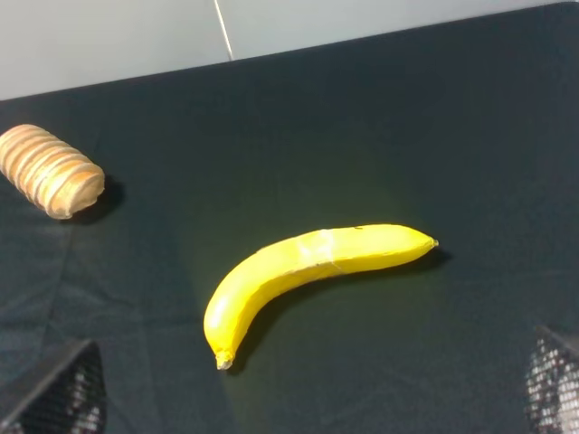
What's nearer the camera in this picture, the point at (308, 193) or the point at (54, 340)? Weighing the point at (308, 193) against the point at (54, 340) for camera distance, the nearer is the point at (54, 340).
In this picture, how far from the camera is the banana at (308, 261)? From the viewpoint of this photo, the banana at (308, 261) is 16.5 inches away.
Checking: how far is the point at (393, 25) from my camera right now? The camera sees the point at (393, 25) at a depth of 27.0 inches.
